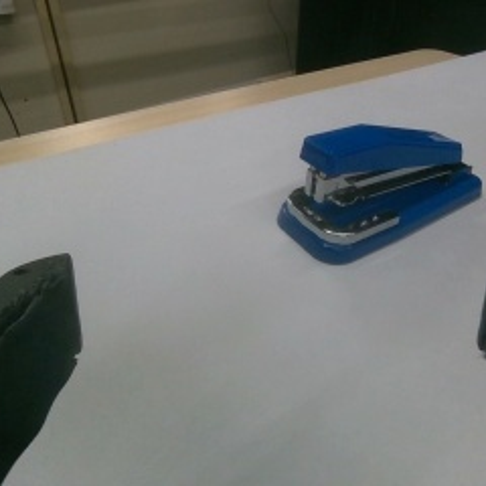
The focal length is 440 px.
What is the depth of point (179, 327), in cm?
20.2
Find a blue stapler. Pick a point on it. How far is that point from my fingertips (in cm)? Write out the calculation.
Where the fingertips would meet: at (275, 268), depth ≈ 11.2 cm
Blue stapler: at (391, 179), depth ≈ 25.3 cm
Ahead = object depth - fingertip depth = 25.3 - 11.2 = 14.1 cm
Right of the fingertips ≈ 8.1 cm
Down from the fingertips ≈ -4.3 cm
Straight-line distance = √(ahead² + right² + down²) = √(14.1² + 8.1² + (-4.3)²) = 16.8 cm
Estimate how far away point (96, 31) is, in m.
1.31
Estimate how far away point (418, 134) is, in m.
0.26
